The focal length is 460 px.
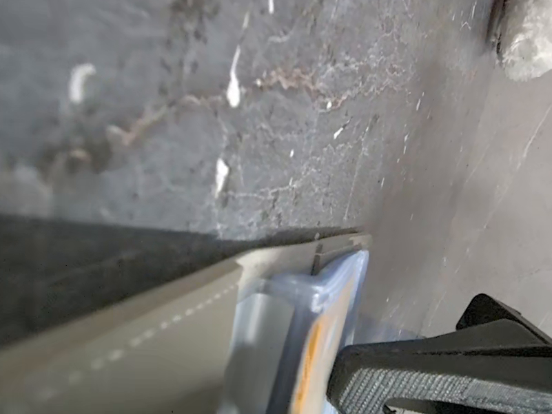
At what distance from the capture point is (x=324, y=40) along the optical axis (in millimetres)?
96

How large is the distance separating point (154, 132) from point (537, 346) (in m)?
0.14

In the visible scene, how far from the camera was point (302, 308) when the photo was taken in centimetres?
9.0

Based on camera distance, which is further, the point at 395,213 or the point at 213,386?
the point at 395,213

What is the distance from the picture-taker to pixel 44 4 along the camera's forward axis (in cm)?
4.0

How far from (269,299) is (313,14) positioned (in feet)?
0.17

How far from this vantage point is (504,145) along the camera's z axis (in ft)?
2.26

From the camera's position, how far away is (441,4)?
0.657 ft

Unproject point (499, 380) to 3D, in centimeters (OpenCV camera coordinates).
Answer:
(6.3, 4.6, 13.1)

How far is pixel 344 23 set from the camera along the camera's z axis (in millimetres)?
105

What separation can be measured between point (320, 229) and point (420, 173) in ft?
0.53

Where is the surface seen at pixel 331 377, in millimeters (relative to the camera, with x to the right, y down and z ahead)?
(16, 46, 132)

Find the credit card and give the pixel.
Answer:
(328, 335)

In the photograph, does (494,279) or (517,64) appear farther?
(494,279)

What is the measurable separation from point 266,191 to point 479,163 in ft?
2.23

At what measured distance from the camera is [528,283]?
66.5 centimetres

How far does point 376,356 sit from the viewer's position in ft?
0.43

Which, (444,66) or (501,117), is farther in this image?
(501,117)
